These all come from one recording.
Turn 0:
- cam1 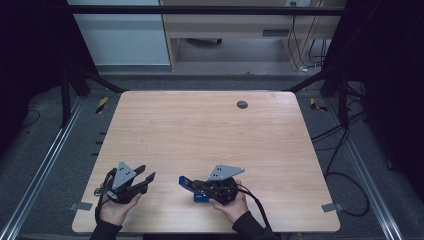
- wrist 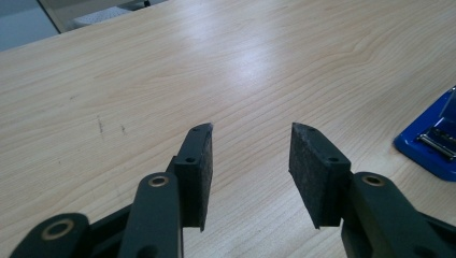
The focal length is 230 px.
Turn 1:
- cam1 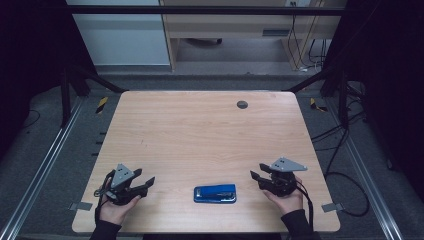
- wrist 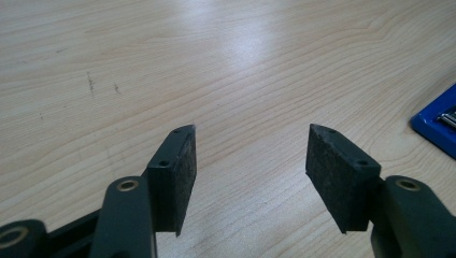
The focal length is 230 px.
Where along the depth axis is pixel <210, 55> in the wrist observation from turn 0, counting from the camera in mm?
~319 millimeters

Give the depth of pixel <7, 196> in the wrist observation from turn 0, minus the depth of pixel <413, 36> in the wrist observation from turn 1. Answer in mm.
-68 millimeters

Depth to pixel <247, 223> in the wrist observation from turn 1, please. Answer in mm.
~142 millimeters

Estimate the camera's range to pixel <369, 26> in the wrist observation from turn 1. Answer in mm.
~281 millimeters

